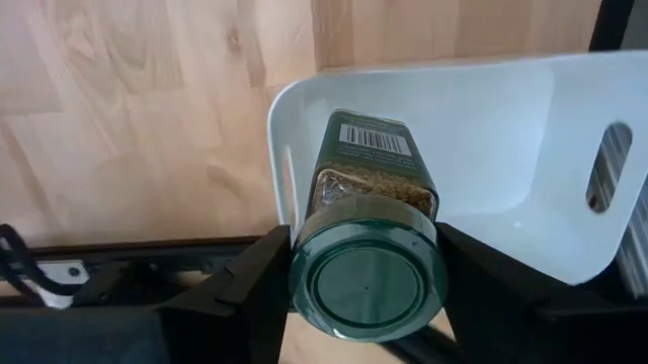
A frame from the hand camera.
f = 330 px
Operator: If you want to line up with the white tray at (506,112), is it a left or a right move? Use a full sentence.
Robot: The white tray at (506,112) is positioned to the gripper's right.
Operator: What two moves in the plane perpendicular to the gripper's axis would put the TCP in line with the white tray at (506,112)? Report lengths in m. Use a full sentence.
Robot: The sideways and vertical offset from the gripper's axis to the white tray at (506,112) is 0.120 metres right and 0.024 metres up.
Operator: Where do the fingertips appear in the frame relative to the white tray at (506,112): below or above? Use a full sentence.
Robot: In the frame, the fingertips are below the white tray at (506,112).
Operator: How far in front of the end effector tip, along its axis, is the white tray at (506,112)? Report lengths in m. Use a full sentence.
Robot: The forward distance from the fingertips along the gripper's axis to the white tray at (506,112) is 0.144 metres.
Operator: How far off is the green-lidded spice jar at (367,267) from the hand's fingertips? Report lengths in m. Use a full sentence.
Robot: The Euclidean distance from the gripper fingertips to the green-lidded spice jar at (367,267) is 0.025 metres.
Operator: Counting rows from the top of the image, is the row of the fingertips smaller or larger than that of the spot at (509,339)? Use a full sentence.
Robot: The row number is smaller for the fingertips.
